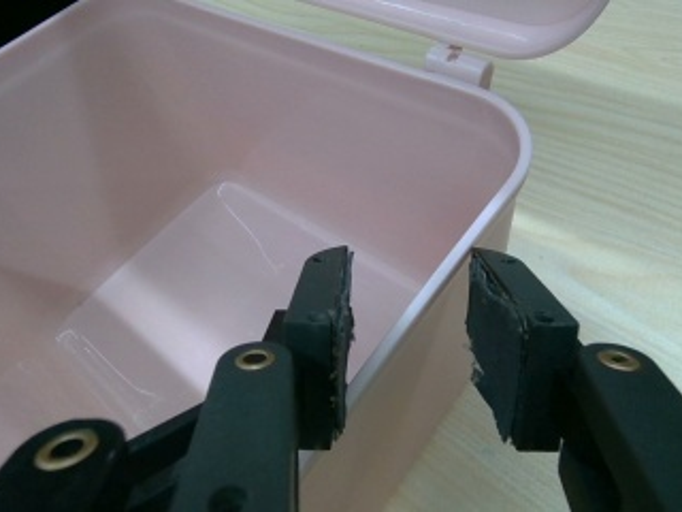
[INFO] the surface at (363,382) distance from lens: 0.09 metres.
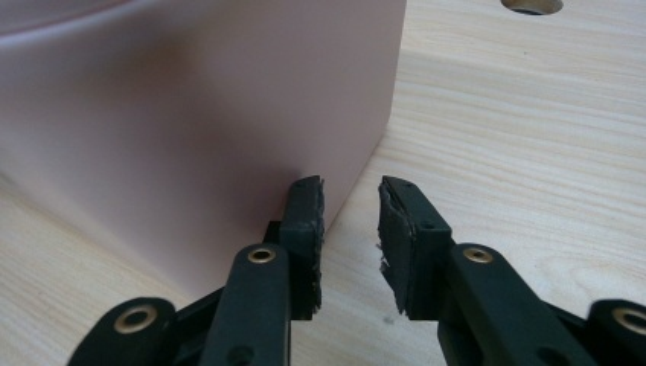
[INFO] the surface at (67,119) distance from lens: 0.05 metres.
